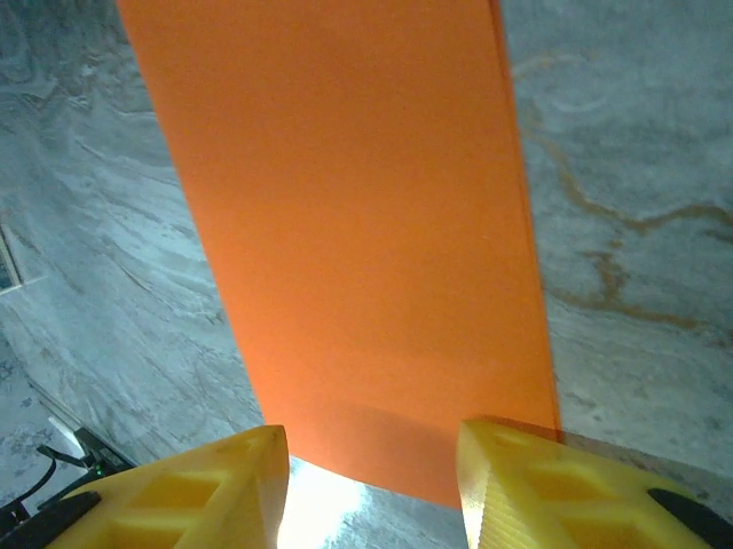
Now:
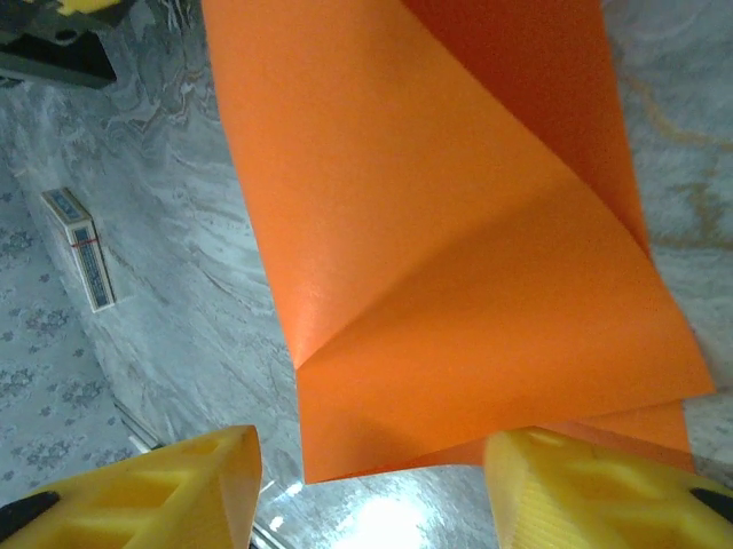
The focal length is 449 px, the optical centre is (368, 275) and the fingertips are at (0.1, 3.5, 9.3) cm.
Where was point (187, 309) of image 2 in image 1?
[103, 300]
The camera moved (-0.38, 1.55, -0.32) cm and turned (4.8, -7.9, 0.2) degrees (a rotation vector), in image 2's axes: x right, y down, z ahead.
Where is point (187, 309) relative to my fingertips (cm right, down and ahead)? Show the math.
In image 1: (103, 300)
Lens distortion: small
Corrected for the turn = (103, 300) rotated by (-4.8, 7.9, -0.2) degrees = (179, 336)
Parallax in y = 336 - 309 = 27 px
Pixels from centre = 336 - 275 = 61 px
Depth = (focal length × move down - pixels from centre × move ahead) / parallax = (449 × 1.55 - 61 × (-0.32)) / 27 = (695.95 - (-19.52)) / 27 = 715.47 / 27 = 26.5 cm
Right of the camera = (x - centre x) × depth / focal length = (187 - 368) × 26.5 / 449 = -10.7 cm
Down from the camera = (y - centre y) × depth / focal length = (309 - 275) × 26.5 / 449 = 2.0 cm
Offset = (right, down, depth) - fingertips = (-10.7, 2.0, 26.5) - (0.1, 3.5, 9.3) = (-10.8, -1.5, 17.2) cm
Between the fingers? no
